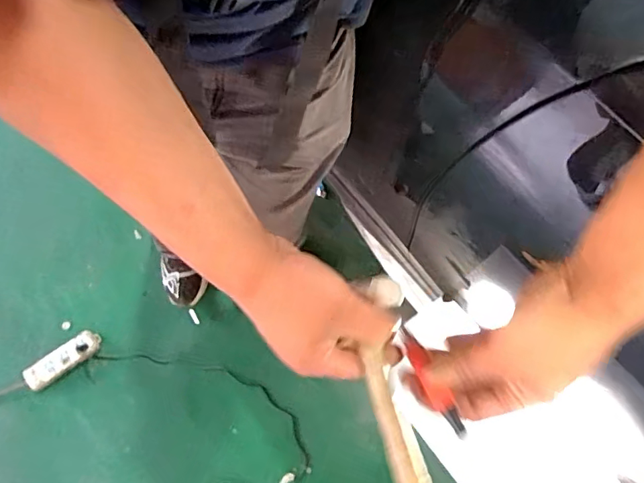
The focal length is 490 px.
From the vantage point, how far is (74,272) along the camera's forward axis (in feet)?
4.09

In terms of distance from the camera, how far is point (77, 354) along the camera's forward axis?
3.785 ft

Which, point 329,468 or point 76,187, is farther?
point 76,187

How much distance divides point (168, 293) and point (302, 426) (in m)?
0.45

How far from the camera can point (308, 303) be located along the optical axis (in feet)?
1.09

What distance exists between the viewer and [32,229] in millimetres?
1240

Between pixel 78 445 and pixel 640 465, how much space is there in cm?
112.8

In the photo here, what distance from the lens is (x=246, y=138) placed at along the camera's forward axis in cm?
53.7

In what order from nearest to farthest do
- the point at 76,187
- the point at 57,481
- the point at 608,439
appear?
1. the point at 608,439
2. the point at 57,481
3. the point at 76,187

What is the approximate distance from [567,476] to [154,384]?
2.891ft

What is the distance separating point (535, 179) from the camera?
0.59 m

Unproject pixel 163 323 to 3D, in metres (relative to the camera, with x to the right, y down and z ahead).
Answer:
(-0.390, 0.200, 1.215)

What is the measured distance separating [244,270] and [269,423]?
0.95m

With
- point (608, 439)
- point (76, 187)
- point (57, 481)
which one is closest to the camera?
point (608, 439)

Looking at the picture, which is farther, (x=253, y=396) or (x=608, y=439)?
(x=253, y=396)

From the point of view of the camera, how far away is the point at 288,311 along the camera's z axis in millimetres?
328

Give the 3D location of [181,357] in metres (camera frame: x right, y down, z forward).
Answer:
(-0.338, 0.279, 1.189)

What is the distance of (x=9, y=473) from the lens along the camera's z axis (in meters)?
1.15

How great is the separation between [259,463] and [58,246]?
73.2cm

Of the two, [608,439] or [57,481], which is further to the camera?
[57,481]

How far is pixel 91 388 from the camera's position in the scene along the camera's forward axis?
1.17 meters

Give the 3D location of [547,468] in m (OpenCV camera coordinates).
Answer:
(0.337, 0.340, 0.741)

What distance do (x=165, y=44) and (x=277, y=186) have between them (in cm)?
27.6
